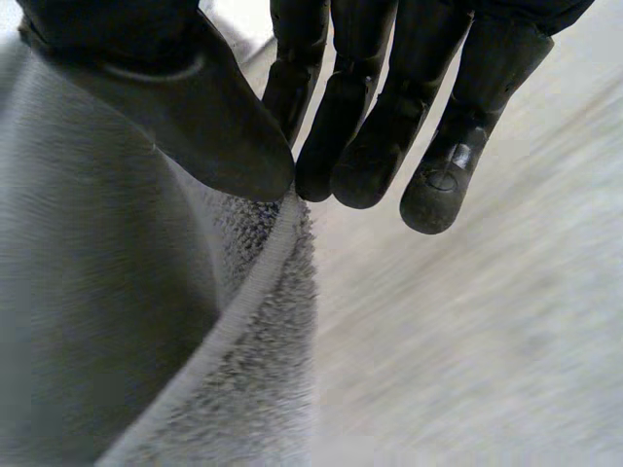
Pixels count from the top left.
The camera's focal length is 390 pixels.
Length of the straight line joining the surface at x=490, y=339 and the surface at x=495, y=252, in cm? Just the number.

12.7

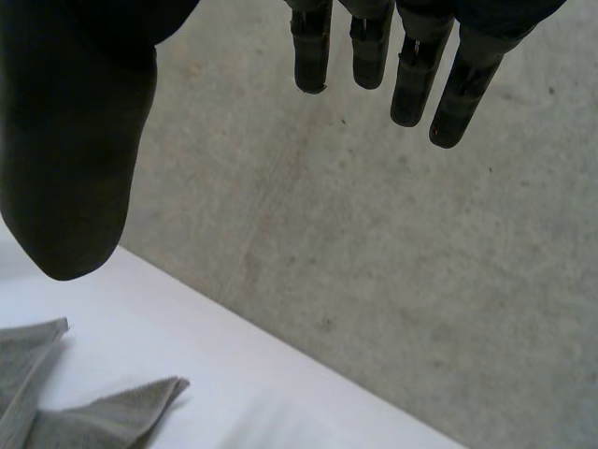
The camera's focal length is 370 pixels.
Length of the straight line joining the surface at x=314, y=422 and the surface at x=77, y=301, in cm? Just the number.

40.8

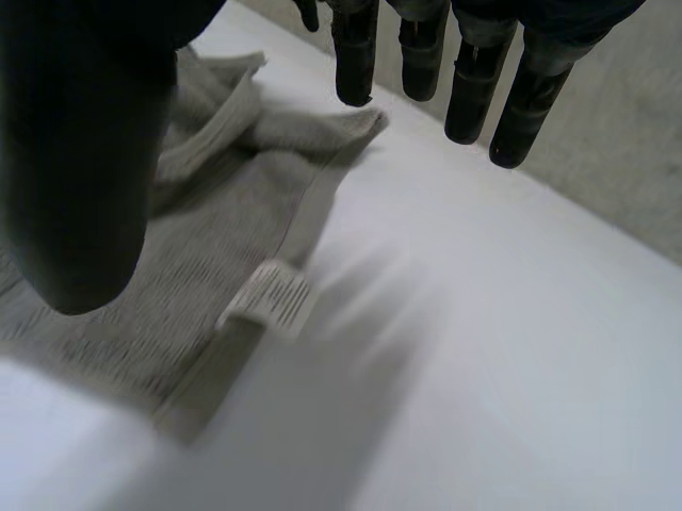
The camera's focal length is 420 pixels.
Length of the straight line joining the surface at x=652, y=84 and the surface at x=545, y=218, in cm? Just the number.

23.6

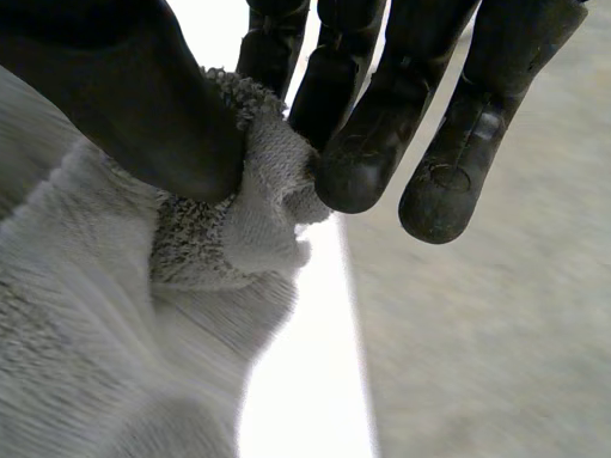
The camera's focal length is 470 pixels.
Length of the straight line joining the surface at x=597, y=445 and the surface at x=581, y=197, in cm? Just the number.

29.7

